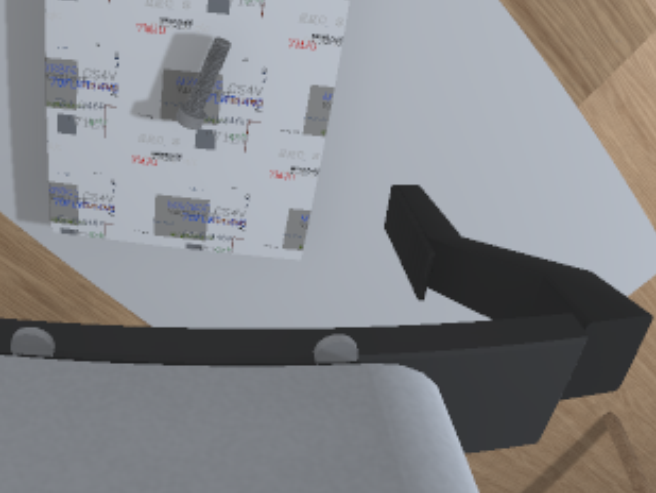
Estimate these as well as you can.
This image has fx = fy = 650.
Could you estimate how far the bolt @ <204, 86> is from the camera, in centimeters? Roughly 33.0 cm.
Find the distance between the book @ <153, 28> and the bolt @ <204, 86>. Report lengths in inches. About 1.6 in apart.
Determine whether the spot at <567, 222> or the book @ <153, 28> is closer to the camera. Closer: the book @ <153, 28>
